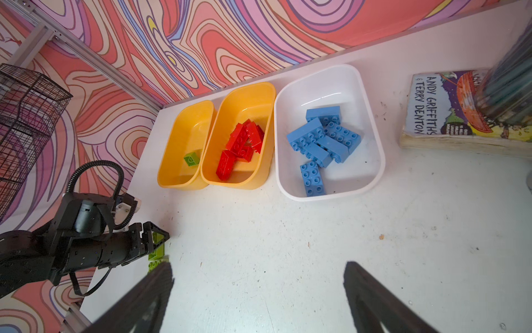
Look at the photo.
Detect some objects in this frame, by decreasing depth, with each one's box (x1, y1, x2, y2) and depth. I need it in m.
1. yellow plastic bin: [157, 101, 216, 190], 0.619 m
2. yellow plastic bin: [200, 82, 276, 190], 0.504 m
3. red toy brick: [236, 145, 254, 162], 0.444 m
4. red toy brick: [216, 150, 236, 181], 0.432 m
5. red toy brick: [226, 123, 248, 155], 0.429 m
6. red toy brick: [246, 122, 264, 153], 0.403 m
7. white plastic bin: [274, 65, 385, 201], 0.383 m
8. blue toy brick: [306, 106, 341, 127], 0.363 m
9. blue toy brick: [300, 143, 332, 168], 0.347 m
10. blue toy brick: [287, 118, 325, 151], 0.340 m
11. blue toy brick: [323, 122, 361, 155], 0.334 m
12. blue toy brick: [300, 162, 326, 197], 0.332 m
13. blue toy brick: [316, 135, 349, 163], 0.323 m

